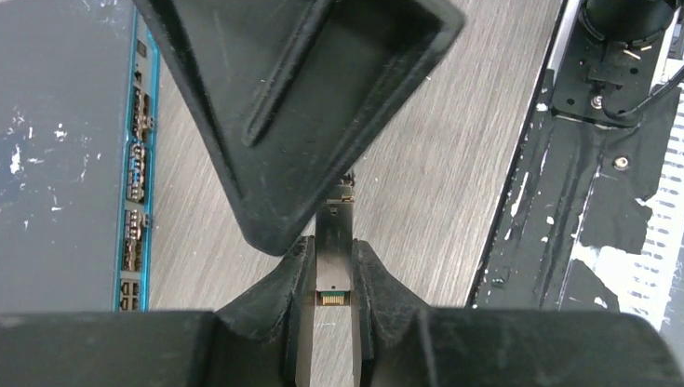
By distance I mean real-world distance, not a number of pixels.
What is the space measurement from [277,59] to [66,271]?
0.382 meters

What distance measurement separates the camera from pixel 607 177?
327mm

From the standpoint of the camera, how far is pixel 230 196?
0.334ft

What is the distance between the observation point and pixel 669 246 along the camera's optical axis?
305 mm

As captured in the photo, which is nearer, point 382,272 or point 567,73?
point 382,272

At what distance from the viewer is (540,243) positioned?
0.326 metres

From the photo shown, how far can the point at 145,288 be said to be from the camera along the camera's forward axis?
38.6cm

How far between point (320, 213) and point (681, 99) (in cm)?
35.6

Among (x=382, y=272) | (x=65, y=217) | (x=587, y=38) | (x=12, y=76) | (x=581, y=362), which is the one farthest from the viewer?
(x=12, y=76)

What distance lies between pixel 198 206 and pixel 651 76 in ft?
1.387

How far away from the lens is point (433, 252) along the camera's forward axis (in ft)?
1.124

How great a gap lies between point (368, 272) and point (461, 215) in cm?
25.9

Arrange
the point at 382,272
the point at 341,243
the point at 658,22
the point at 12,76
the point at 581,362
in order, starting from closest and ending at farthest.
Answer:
the point at 581,362, the point at 382,272, the point at 341,243, the point at 658,22, the point at 12,76

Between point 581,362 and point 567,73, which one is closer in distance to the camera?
point 581,362

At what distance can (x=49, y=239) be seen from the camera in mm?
378

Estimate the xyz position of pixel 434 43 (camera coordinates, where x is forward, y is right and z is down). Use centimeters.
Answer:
(7.5, 1.7, -2.8)

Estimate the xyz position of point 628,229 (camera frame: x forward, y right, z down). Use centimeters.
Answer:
(31.4, 22.4, 2.8)

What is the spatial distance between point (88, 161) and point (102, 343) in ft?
1.410

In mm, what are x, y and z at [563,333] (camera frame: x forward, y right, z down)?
(33, 18, 12)

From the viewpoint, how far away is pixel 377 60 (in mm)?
85

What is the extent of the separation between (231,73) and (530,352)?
0.257ft

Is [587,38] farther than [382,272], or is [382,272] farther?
[587,38]

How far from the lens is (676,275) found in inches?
11.79
